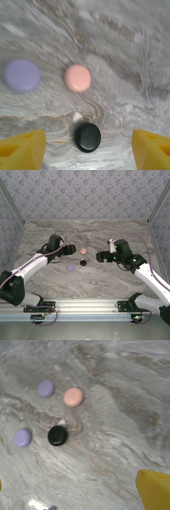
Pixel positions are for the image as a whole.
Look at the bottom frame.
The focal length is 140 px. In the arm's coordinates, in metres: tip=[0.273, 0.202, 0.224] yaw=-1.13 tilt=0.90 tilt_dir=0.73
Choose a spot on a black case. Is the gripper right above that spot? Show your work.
Black case: pixel (57, 435)
Spot straight below the gripper: (103, 479)
Offset right in the image ≈ -0.090 m
Offset up in the image ≈ 0.097 m
Image right, in the arm's axes = (cos(yaw), sin(yaw)) = (cos(-1.13), sin(-1.13)) = (0.427, -0.904)
Image up, in the arm's axes = (-sin(yaw), cos(yaw)) = (0.904, 0.427)
Move = offset right × image right + offset up × image up = -0.090 × (0.427, -0.904) + 0.097 × (0.904, 0.427) = (0.049, 0.123) m
New position = tip + move = (0.273, 0.202) + (0.049, 0.123) = (0.322, 0.325) m
Length of the move = √(0.049² + 0.123²) = 0.132 m
Lined up (within 0.02 m)? 0.132 ≥ 0.02, so no
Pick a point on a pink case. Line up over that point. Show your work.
Pink case: pixel (73, 397)
Spot straight below the gripper: (103, 479)
Offset right in the image ≈ -0.047 m
Offset up in the image ≈ 0.188 m
Image right, in the arm's axes = (cos(yaw), sin(yaw)) = (cos(-1.13), sin(-1.13)) = (0.427, -0.904)
Image up, in the arm's axes = (-sin(yaw), cos(yaw)) = (0.904, 0.427)
Move = offset right × image right + offset up × image up = -0.047 × (0.427, -0.904) + 0.188 × (0.904, 0.427) = (0.150, 0.123) m
New position = tip + move = (0.273, 0.202) + (0.150, 0.123) = (0.423, 0.325) m
Length of the move = √(0.150² + 0.123²) = 0.194 m
Lined up to begin with (within 0.02 m)? 0.194 ≥ 0.02, so no
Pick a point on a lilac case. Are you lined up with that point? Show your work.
Lilac case: pixel (22, 437)
Spot straight below the gripper: (103, 479)
Offset right in the image ≈ -0.188 m
Offset up in the image ≈ 0.102 m
Image right, in the arm's axes = (cos(yaw), sin(yaw)) = (cos(-1.13), sin(-1.13)) = (0.427, -0.904)
Image up, in the arm's axes = (-sin(yaw), cos(yaw)) = (0.904, 0.427)
Move = offset right × image right + offset up × image up = -0.188 × (0.427, -0.904) + 0.102 × (0.904, 0.427) = (0.012, 0.214) m
New position = tip + move = (0.273, 0.202) + (0.012, 0.214) = (0.285, 0.416) m
Length of the move = √(0.012² + 0.214²) = 0.214 m
Lined up (within 0.02 m)? 0.214 ≥ 0.02, so no
